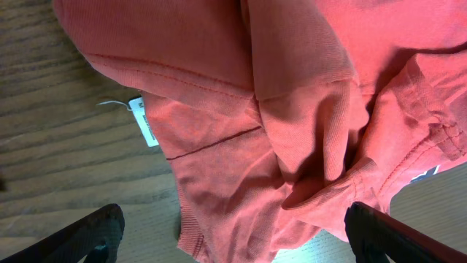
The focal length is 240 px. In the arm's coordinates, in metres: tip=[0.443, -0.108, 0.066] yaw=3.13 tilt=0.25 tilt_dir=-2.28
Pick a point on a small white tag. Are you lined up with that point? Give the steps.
Small white tag: at (136, 105)
Going straight down, the gripper lands at: (219, 161)
Offset right in the picture ~ -0.049 m
Offset up in the picture ~ 0.033 m
Picture right, in the arm's axes = (cos(yaw), sin(yaw)) = (cos(3.13), sin(3.13)) = (-1.000, 0.012)
Picture up, in the arm's axes = (-sin(yaw), cos(yaw)) = (-0.012, -1.000)
Move = offset right * picture right + offset up * picture up = -0.049 * (-1.000, 0.012) + 0.033 * (-0.012, -1.000) = (0.049, -0.034) m
Target = tip + move = (0.443, -0.108) + (0.049, -0.034) = (0.492, -0.142) m
Distance to move = sqrt(0.049**2 + (-0.034)**2) = 0.060 m
Lined up (within 0.02 m)? 0.060 >= 0.02, so no
